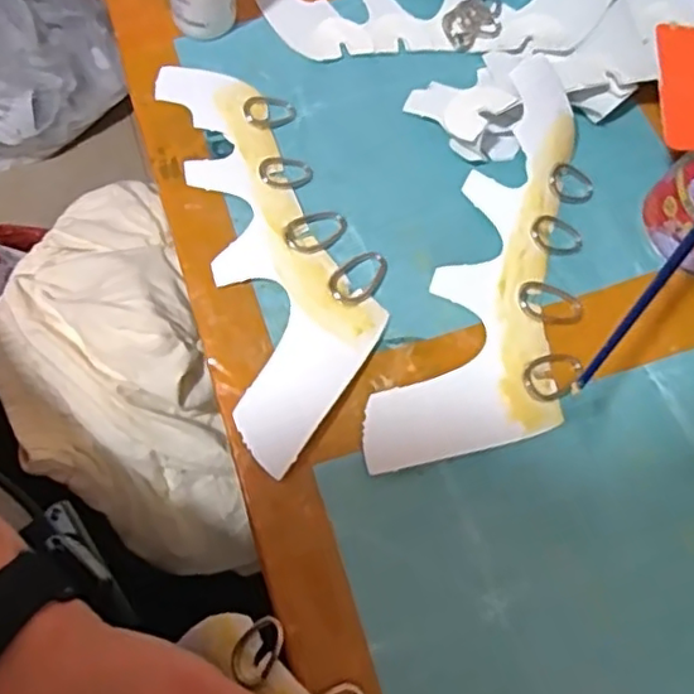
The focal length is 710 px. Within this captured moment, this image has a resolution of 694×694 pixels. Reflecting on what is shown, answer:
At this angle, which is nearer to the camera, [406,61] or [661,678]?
[661,678]

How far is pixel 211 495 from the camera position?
1.618 feet

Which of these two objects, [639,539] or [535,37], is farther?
[535,37]

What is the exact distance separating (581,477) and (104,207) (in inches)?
14.34

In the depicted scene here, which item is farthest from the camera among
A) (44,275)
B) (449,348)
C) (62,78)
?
(62,78)

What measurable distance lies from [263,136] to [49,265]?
20.1cm

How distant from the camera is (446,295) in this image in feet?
1.21

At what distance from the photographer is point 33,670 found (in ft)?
0.89

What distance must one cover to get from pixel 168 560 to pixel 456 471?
0.24 m

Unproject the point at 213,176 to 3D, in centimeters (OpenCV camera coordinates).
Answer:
(-7.3, -9.3, 37.1)

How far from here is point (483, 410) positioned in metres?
0.35

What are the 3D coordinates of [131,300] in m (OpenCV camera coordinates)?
(-0.138, -0.030, 0.444)

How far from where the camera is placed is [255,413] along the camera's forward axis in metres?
0.34

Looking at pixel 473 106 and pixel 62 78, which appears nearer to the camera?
pixel 473 106

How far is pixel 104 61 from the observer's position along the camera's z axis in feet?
3.71

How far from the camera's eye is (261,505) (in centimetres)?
33.7

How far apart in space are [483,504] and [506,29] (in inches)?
10.59

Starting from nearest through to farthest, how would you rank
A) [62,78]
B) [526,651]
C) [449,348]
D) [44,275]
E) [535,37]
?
[526,651] → [449,348] → [535,37] → [44,275] → [62,78]

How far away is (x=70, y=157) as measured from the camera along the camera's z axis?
1.12m

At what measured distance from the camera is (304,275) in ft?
1.18

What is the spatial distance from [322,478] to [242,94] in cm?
21.3

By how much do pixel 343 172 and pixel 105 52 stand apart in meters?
0.94

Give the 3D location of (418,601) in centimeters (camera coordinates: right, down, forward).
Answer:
(2.8, 10.6, 33.1)
